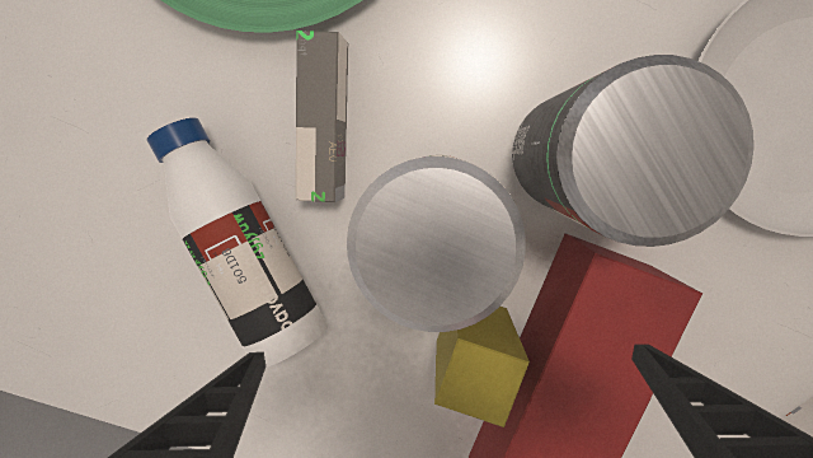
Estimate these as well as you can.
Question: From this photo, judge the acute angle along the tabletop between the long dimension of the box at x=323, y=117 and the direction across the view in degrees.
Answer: 88 degrees

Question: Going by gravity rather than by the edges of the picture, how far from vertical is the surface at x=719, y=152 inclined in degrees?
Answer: 90 degrees

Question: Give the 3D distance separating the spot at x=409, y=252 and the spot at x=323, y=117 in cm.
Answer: 12.0 centimetres

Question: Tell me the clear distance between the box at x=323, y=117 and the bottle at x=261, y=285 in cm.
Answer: 2.1 centimetres

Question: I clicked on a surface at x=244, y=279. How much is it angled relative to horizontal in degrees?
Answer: 13 degrees

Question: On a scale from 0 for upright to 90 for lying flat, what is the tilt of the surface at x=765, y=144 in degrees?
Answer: 90 degrees

